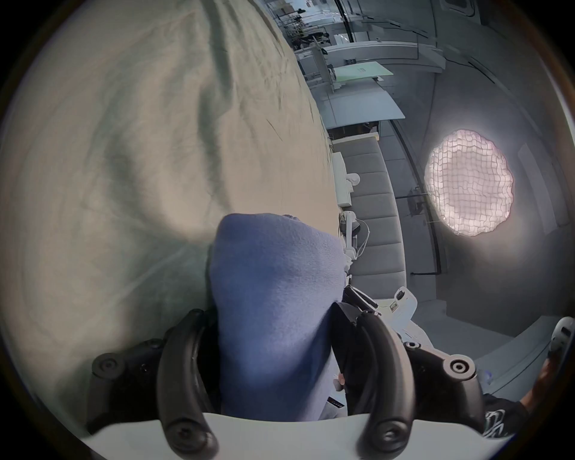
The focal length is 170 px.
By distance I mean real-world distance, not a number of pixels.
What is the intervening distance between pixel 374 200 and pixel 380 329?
105.1 cm

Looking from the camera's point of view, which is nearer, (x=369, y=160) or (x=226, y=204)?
(x=226, y=204)

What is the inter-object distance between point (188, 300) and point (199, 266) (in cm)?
2.0

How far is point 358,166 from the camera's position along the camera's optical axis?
105.1 cm

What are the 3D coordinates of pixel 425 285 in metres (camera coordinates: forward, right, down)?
(4.042, 4.348, 1.721)

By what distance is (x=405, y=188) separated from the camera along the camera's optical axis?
4.08m

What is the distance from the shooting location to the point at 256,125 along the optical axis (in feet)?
0.51

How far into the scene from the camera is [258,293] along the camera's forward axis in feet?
0.25

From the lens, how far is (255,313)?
0.07m

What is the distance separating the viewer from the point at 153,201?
0.201 ft

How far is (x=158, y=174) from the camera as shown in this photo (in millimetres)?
63

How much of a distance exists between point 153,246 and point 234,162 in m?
0.09

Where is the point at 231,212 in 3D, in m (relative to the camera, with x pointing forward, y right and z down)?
(0.113, -0.039, -0.013)

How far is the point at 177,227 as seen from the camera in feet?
0.24

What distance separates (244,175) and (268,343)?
12.0cm

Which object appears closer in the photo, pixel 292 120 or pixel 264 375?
pixel 264 375

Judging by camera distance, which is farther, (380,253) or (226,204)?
(380,253)

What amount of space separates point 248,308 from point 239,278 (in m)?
0.01

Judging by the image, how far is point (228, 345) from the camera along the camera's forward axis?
0.07 meters

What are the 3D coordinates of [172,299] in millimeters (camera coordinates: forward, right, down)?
(68, -58, 35)

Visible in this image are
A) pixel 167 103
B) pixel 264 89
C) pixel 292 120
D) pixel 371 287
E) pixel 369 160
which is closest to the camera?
pixel 167 103

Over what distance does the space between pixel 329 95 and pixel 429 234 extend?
471.3cm

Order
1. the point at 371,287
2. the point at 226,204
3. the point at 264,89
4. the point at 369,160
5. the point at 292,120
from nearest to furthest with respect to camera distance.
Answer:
the point at 226,204
the point at 264,89
the point at 292,120
the point at 371,287
the point at 369,160
